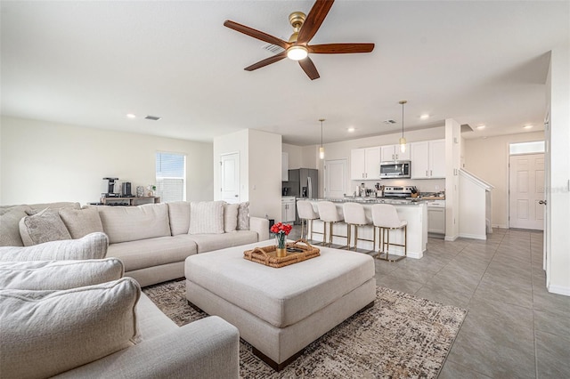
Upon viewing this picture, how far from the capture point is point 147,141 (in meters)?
7.01

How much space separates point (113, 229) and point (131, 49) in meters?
2.08

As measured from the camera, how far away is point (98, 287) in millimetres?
779

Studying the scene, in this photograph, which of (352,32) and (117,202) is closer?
(352,32)

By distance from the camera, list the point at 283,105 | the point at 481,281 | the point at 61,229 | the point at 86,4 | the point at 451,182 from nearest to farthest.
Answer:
the point at 86,4 → the point at 61,229 → the point at 481,281 → the point at 283,105 → the point at 451,182

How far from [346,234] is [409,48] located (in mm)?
3395

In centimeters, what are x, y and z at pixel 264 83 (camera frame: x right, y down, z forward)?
(-28, -147, 356)

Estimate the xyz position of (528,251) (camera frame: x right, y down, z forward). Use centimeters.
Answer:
(429, 109, 453)

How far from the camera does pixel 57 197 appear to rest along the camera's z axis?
224 inches

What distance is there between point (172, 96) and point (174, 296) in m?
2.98

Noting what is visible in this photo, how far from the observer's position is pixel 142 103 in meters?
4.36

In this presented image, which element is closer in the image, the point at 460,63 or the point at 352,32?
the point at 352,32

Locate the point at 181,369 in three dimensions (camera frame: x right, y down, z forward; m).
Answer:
(-0.32, 0.56, 0.80)

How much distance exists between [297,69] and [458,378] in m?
3.18

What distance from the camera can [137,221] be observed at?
3.41m

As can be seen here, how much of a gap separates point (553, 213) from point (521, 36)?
1.87 m

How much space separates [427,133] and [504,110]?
167 centimetres

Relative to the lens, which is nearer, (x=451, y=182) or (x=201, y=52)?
(x=201, y=52)

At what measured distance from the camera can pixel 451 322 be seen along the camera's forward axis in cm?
220

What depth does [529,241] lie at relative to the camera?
5301 mm

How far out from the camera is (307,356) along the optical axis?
1.76m

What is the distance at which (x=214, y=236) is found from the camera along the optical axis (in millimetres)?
3635

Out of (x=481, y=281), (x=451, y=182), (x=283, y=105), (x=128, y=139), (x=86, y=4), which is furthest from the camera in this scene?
(x=128, y=139)
